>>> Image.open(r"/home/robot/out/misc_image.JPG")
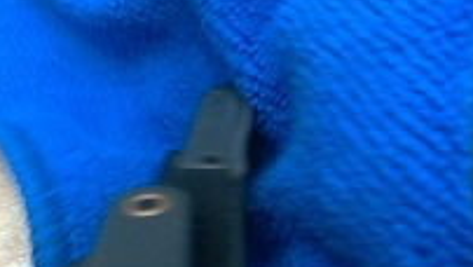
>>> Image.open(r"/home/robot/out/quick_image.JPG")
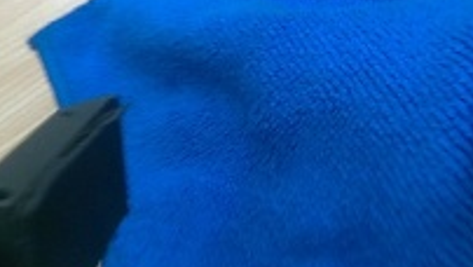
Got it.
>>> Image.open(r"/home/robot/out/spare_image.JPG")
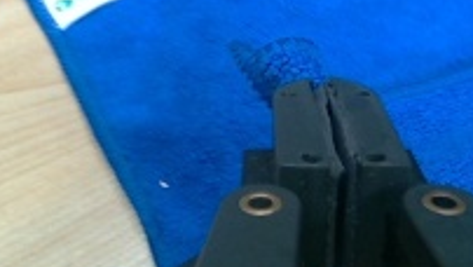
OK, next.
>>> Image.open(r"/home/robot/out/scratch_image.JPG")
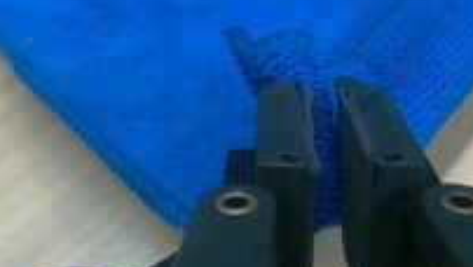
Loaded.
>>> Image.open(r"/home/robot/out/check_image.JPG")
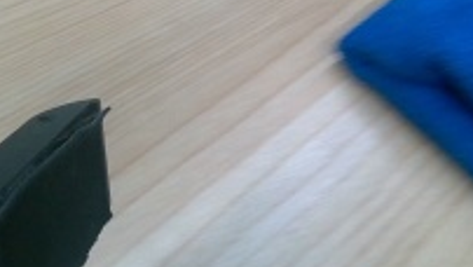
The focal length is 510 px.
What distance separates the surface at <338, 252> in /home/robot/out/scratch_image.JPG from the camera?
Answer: about 13.8 cm
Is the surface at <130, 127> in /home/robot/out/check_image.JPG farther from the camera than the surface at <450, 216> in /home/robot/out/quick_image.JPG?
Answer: yes
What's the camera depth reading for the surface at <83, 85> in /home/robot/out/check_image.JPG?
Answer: about 17.1 cm
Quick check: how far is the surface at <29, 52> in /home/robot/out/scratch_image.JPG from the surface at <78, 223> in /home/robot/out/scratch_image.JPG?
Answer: about 6.3 cm
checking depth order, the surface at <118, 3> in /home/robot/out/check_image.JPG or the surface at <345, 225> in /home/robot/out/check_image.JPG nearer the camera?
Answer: the surface at <345, 225> in /home/robot/out/check_image.JPG
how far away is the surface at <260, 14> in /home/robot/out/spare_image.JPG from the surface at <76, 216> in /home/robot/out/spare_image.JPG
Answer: about 10.1 cm
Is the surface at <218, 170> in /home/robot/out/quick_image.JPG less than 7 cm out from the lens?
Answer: no
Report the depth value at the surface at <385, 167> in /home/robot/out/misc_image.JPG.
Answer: about 7.4 cm
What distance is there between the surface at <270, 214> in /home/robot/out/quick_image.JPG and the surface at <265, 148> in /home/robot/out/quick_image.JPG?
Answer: about 1.9 cm
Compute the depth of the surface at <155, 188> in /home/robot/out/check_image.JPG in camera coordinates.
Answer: about 15.4 cm
